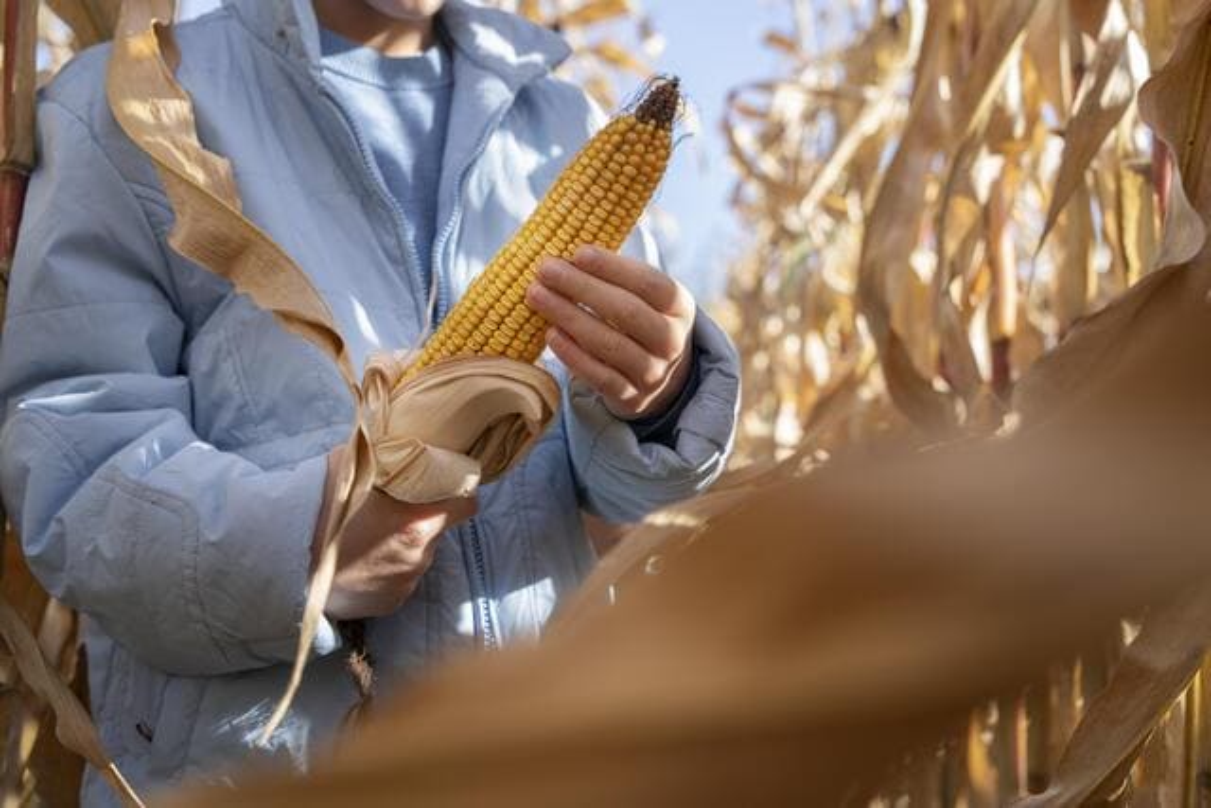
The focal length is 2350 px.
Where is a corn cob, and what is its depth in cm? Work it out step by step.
Position in the image: (561, 233)
Endpoints: (402, 381), (678, 93)
Size in pixels = sqrt((678 - 402)**2 + (381 - 93)**2) = 399 px
Actual size ~ 17.5 cm
Distance from the camera = focal length * actual size / size in pixels = 2350 * 17.5 / 399 = 103.1 cm
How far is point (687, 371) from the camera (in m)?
1.097
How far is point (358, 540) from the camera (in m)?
1.013
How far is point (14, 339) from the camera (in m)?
1.079
